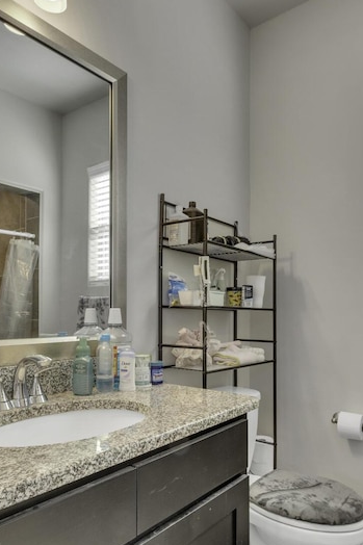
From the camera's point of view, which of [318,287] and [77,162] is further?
[318,287]

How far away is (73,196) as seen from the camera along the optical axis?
1.48 m

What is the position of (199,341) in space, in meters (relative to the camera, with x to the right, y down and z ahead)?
(0.08, 0.29, 1.72)

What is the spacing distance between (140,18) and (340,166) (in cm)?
107

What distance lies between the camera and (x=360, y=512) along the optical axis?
1.35m

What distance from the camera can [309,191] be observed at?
2.10m

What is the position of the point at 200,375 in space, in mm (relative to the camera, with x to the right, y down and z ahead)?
(89, 477, 1874)

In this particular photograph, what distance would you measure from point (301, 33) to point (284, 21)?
148 mm

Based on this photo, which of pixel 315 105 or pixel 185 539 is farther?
pixel 315 105

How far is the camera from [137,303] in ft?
5.48

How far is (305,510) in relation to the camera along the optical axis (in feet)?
4.38

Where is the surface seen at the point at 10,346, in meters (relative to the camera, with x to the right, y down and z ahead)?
(-0.49, 0.22, 1.25)

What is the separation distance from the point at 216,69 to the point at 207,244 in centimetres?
99

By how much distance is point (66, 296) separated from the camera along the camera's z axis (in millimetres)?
1427

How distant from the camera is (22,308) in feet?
4.27

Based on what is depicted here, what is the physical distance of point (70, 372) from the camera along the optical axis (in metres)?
1.36

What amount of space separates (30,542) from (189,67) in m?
1.94

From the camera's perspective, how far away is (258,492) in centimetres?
148

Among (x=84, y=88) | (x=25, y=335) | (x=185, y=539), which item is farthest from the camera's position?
(x=84, y=88)

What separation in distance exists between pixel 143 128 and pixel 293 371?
1.33 meters

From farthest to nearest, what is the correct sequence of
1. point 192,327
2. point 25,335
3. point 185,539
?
point 192,327, point 25,335, point 185,539

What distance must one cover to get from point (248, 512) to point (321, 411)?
98 centimetres
